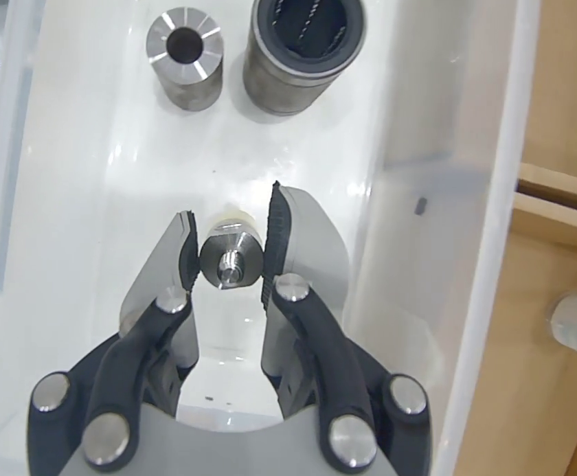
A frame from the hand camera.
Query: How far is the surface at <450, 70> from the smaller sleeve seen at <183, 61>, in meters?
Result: Just about 0.134 m.
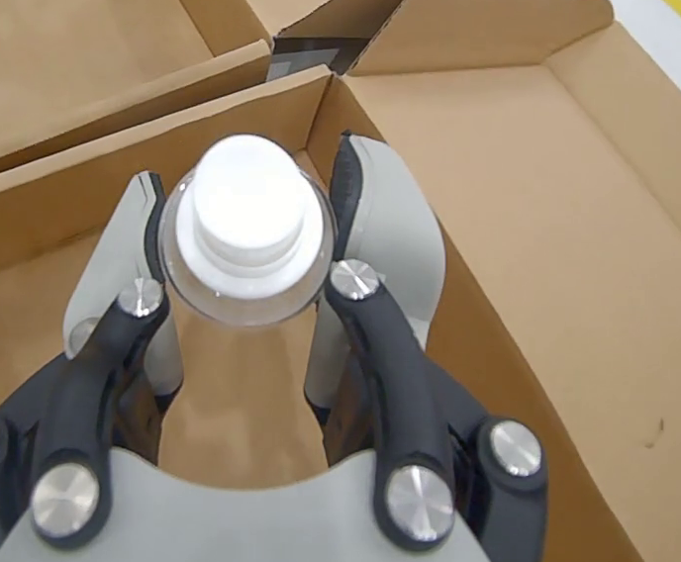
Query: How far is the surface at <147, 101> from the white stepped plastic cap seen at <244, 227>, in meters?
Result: Just about 0.134 m.
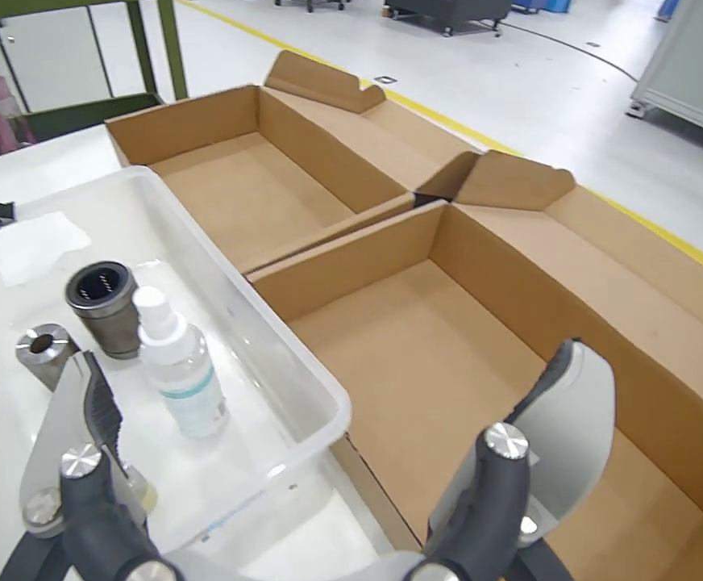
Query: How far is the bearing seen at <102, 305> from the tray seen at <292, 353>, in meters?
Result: Just about 0.156 m.
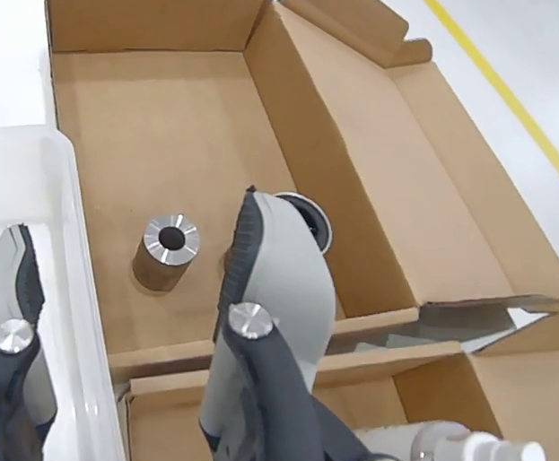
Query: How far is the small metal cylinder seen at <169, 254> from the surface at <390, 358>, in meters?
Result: Just about 0.148 m.
